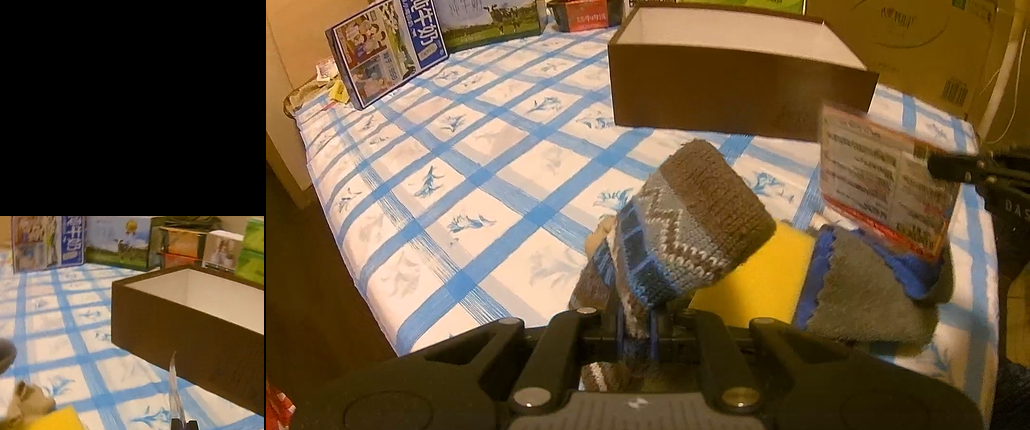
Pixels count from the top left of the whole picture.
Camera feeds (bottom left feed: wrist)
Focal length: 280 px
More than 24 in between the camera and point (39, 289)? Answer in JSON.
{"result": true}
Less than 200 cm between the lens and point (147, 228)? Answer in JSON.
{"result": true}
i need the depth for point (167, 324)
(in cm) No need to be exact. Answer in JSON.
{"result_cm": 42}
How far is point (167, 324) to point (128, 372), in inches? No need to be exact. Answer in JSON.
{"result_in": 4}
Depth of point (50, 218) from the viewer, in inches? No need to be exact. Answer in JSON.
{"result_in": 37}
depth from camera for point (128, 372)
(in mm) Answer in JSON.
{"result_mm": 442}
